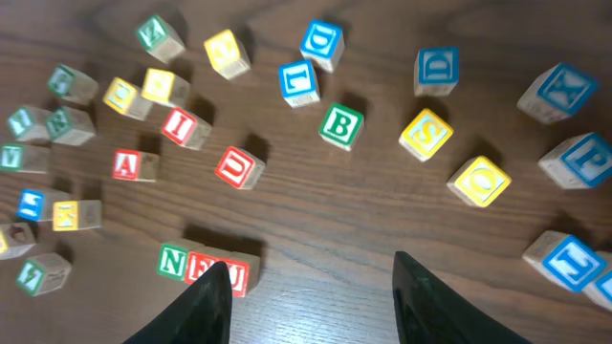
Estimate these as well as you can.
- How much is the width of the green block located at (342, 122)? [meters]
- 0.031 meters
